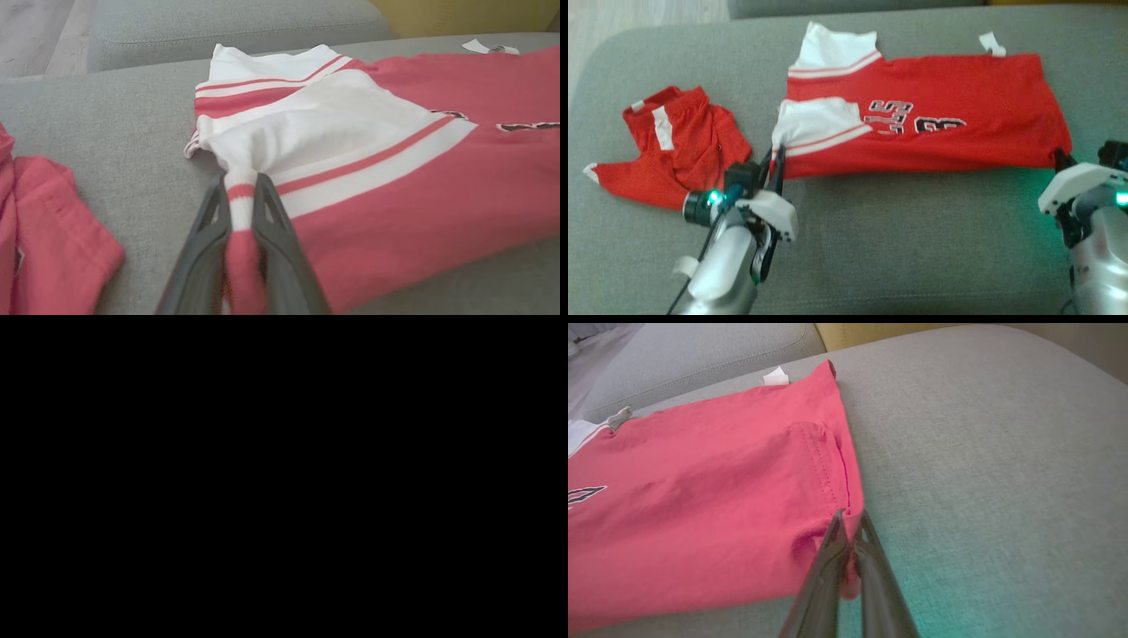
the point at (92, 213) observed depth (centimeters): 16.3
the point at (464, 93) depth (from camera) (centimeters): 28.9
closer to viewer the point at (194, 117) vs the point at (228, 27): point at (194, 117)
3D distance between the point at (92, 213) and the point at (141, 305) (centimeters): 5.8
